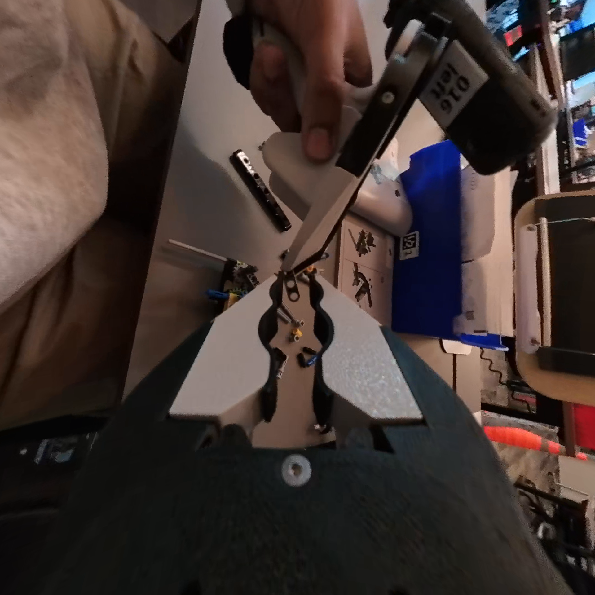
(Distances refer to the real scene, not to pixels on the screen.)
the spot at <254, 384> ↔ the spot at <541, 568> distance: 2.5 in
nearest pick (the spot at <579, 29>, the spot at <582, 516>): the spot at <579, 29>
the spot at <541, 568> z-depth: 1.6 in
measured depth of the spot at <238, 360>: 3.1 in
